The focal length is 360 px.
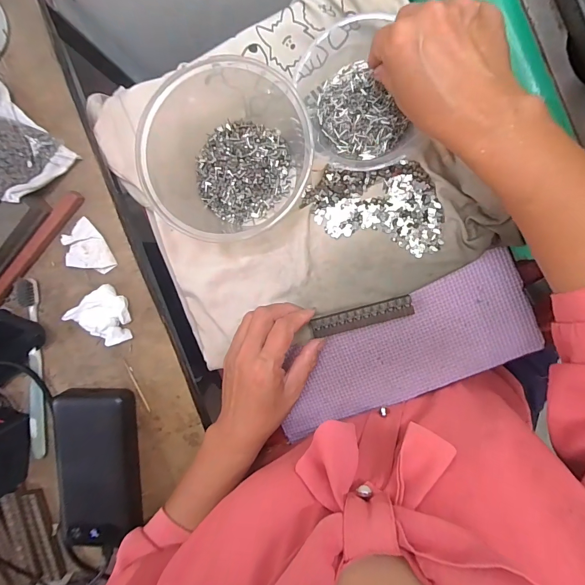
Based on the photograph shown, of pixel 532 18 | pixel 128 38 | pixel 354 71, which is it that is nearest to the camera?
pixel 532 18

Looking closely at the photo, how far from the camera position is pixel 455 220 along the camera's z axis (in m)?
0.33

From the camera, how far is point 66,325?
36.0 cm

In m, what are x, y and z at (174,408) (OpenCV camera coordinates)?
(-0.117, 0.116, 0.356)

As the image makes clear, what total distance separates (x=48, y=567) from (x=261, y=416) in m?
0.30

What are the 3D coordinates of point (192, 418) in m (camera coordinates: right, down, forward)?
(-0.099, 0.125, 0.357)

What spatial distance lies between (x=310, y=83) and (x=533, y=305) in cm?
30.1

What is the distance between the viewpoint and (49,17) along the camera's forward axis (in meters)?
0.34

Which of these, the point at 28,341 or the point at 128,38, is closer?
the point at 28,341

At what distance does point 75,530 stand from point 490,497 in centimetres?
37.2

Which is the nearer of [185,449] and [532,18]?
[532,18]

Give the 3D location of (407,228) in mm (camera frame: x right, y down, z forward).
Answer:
(108, -60, 336)

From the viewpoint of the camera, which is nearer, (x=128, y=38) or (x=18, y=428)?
(x=18, y=428)

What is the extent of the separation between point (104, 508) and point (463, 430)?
344 millimetres

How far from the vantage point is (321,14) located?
332 millimetres

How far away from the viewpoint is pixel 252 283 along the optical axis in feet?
1.18

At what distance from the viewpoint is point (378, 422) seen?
319 millimetres

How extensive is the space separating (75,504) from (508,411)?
0.41 metres

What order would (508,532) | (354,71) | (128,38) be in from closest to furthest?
1. (508,532)
2. (354,71)
3. (128,38)

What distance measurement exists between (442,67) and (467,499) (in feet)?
0.89

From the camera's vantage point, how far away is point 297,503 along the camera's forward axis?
23.7 cm

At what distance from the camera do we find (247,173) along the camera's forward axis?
13.80 inches

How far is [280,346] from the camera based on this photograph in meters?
0.30
